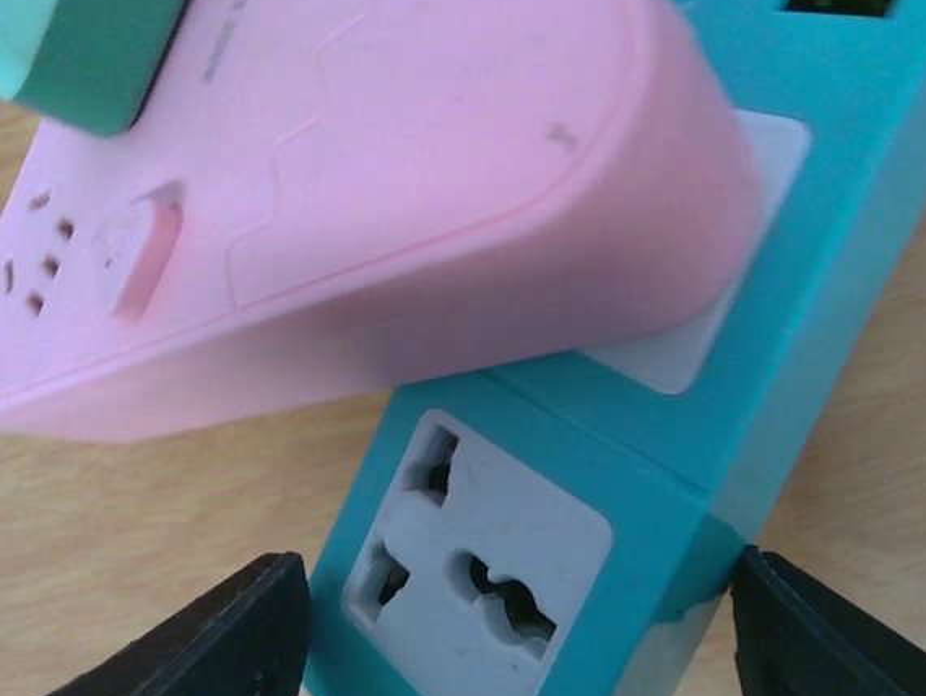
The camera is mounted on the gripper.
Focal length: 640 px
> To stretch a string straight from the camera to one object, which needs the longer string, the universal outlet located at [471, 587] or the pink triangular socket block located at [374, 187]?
the universal outlet
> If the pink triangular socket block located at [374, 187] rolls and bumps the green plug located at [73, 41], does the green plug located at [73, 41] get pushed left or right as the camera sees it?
left
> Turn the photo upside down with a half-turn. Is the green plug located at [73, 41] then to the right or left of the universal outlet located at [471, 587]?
right
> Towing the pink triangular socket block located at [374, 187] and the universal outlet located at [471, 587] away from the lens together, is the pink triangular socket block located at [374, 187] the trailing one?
yes
